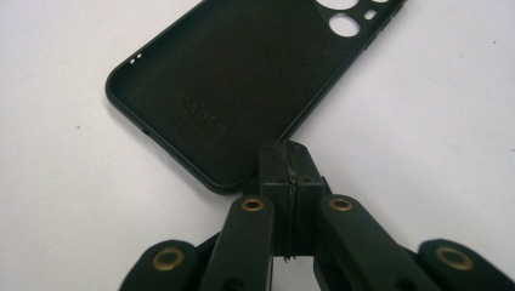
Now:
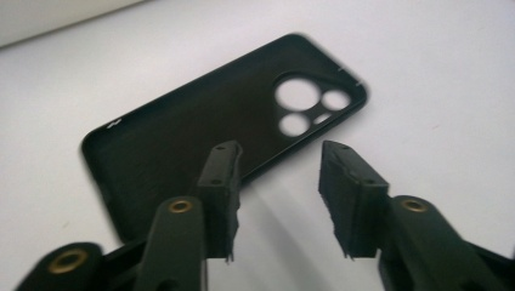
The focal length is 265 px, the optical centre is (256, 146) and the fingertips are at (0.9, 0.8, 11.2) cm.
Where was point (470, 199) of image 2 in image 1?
out of view
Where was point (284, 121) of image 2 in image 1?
[334, 22]
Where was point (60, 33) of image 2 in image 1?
out of view
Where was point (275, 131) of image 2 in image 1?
[328, 34]
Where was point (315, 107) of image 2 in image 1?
[358, 4]
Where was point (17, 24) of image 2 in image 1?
out of view
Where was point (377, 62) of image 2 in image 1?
out of view
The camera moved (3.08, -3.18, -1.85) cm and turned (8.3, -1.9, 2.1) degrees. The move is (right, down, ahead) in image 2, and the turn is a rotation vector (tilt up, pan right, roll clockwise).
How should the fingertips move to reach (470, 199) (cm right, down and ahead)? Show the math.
Same point in image 1: out of view, so can't triangulate
Depth ≈ 15.1 cm
Right of the camera ≈ 12.4 cm
Down from the camera ≈ 3.1 cm
Offset = (right, down, depth) - fingertips = (12.4, 3.1, 15.1) - (0.9, 0.8, 11.2) = (11.5, 2.3, 3.9) cm
Would closing now pinch that exact spot? no
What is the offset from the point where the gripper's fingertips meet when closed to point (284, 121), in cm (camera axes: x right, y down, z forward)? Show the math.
Same point in image 1: (334, 22)
Lens distortion: small
Corrected for the turn = (334, 22) rotated by (-8.3, 1.9, -2.1) degrees = (335, 62)
Parallax in y = 62 - 121 = -59 px
Pixels from centre = 62 - 146 = -84 px
Depth = (focal length · move down - pixels from centre · move ahead) / parallax = (265 · (-3.18) - (-84) · (-1.85)) / (-59) = (-842.7 - 155.4) / (-59) = -998.1 / (-59) = 16.9 cm
Right of the camera = (x - centre x) · depth / focal length = (284 - 256) · 16.9 / 265 = 1.8 cm
Down from the camera = (y - centre y) · depth / focal length = (121 - 146) · 16.9 / 265 = -1.6 cm
Offset = (right, down, depth) - fingertips = (1.8, -1.6, 16.9) - (0.9, 0.8, 11.2) = (0.9, -2.4, 5.7) cm
Would closing now pinch that exact spot? no
